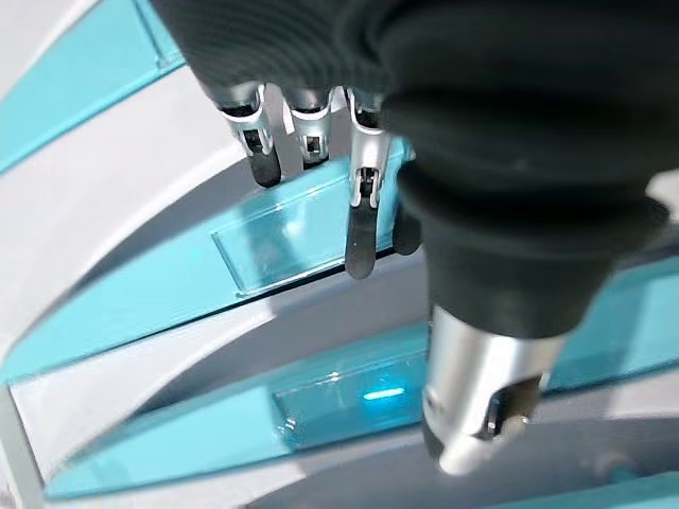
[request] camera to the spot at pixel <244, 273> distance pls
[reply] roughly 11.2 cm
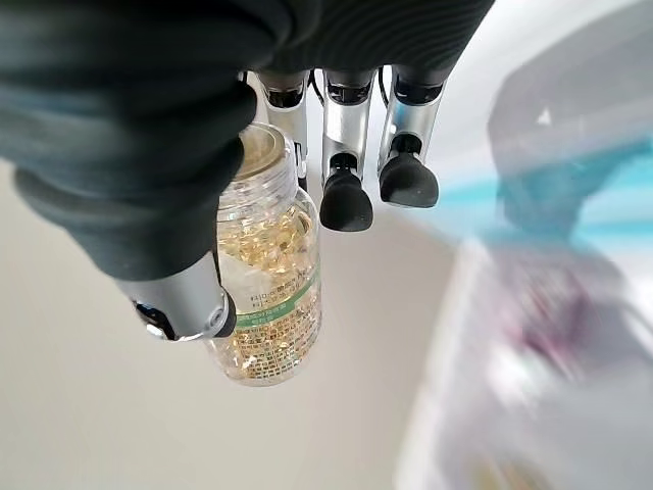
[request] camera to the spot at pixel <446, 350> distance pls
[reply] roughly 48.4 cm
